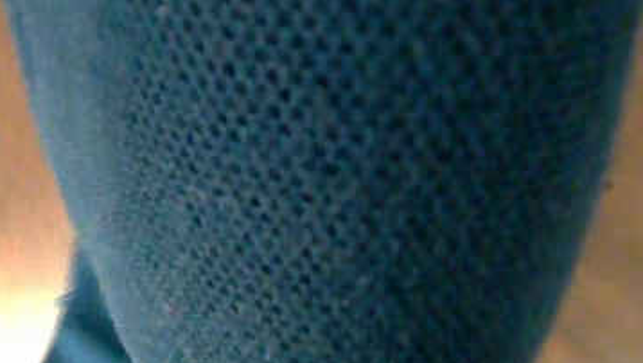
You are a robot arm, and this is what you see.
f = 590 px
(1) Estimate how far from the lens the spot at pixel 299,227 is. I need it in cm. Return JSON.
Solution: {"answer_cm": 5.9}
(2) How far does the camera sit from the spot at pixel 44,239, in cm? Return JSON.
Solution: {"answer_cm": 29.9}
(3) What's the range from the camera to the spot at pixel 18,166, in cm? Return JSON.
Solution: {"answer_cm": 30.3}
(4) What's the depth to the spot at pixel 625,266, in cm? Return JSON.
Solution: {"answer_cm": 14.2}
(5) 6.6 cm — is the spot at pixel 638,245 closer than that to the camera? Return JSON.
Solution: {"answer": false}
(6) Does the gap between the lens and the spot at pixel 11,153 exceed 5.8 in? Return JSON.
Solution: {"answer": true}
